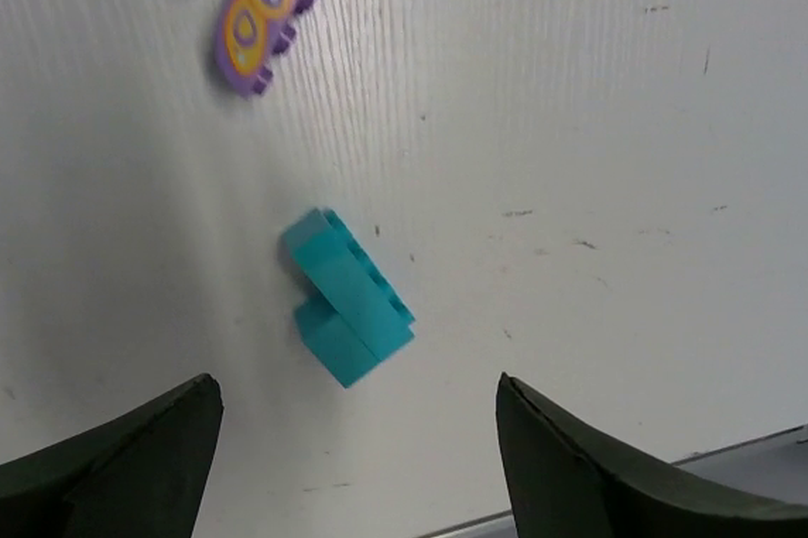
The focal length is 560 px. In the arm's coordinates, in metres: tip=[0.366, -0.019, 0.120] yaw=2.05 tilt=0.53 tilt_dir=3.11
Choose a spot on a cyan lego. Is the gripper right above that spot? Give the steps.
Cyan lego: at (353, 322)
Going straight down, the gripper lands at: (308, 284)
Offset right in the picture ≈ 0.018 m
Offset up in the picture ≈ -0.017 m
Picture right, in the arm's axes = (cos(yaw), sin(yaw)) = (cos(2.05), sin(2.05)) = (-0.461, 0.887)
Picture up, in the arm's axes = (-sin(yaw), cos(yaw)) = (-0.887, -0.461)
Move = offset right × picture right + offset up × picture up = 0.018 × (-0.461, 0.887) + (-0.017) × (-0.887, -0.461) = (0.007, 0.024) m
New position = tip + move = (0.366, -0.019) + (0.007, 0.024) = (0.373, 0.005) m
Length of the move = √(0.007² + 0.024²) = 0.025 m
Lined up (within 0.02 m)? 0.025 ≥ 0.02, so no
